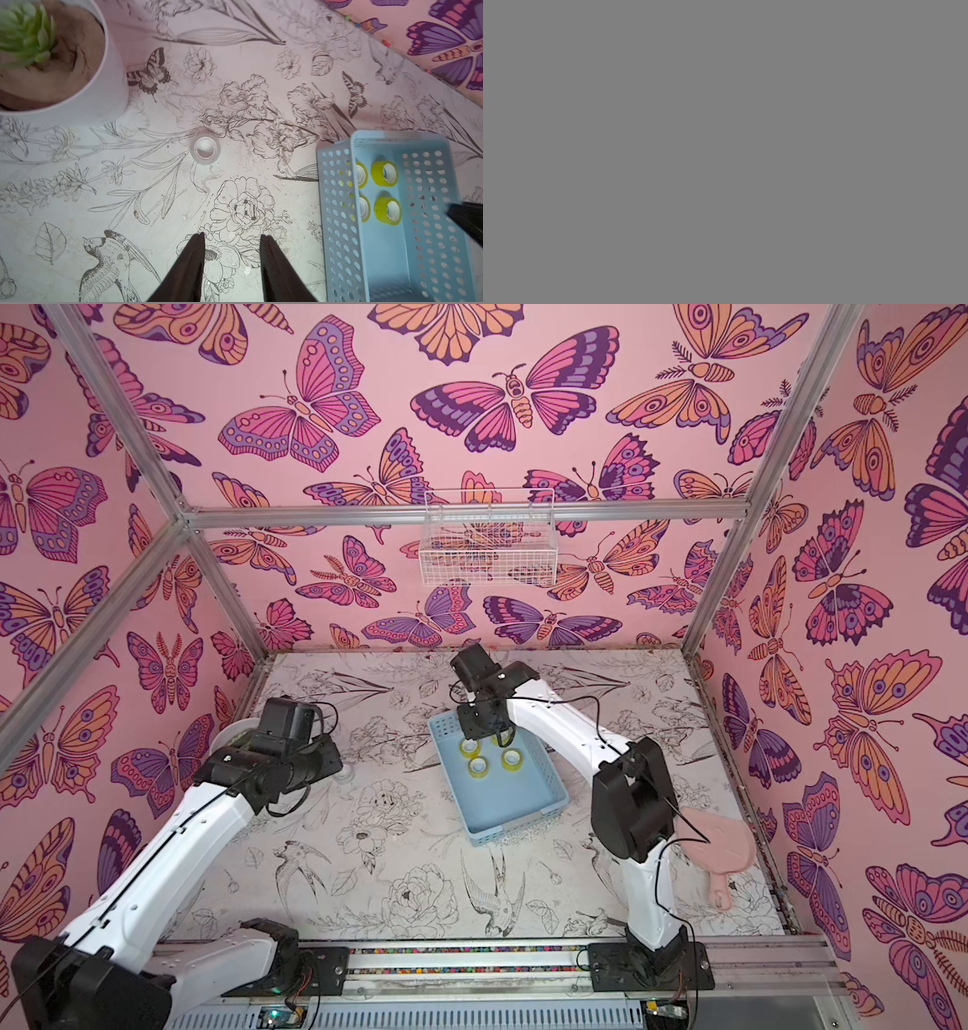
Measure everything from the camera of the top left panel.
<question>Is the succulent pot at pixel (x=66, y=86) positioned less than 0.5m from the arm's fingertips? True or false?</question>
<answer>true</answer>
